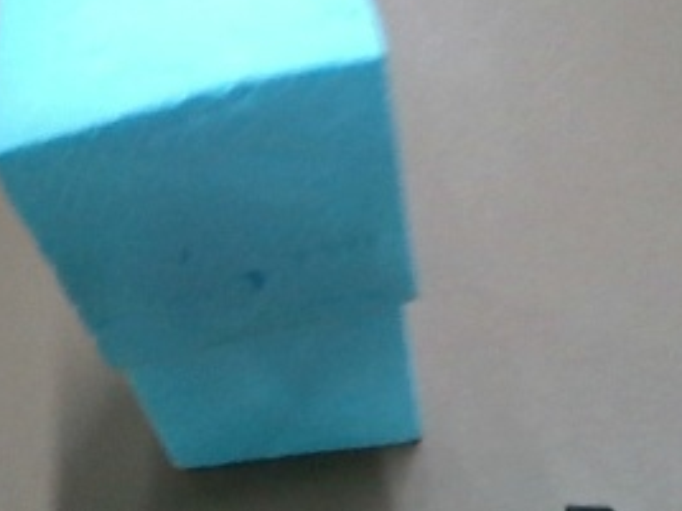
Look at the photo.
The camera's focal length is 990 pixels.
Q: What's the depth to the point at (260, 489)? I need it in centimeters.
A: about 23.4 centimeters
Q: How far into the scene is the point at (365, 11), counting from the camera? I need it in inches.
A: about 5.9 inches
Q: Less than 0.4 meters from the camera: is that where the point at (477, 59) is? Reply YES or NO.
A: YES
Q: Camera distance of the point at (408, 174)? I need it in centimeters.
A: about 29.1 centimeters
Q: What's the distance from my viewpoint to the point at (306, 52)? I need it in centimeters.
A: about 14.6 centimeters
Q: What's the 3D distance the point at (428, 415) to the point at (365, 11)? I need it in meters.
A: about 0.119 meters
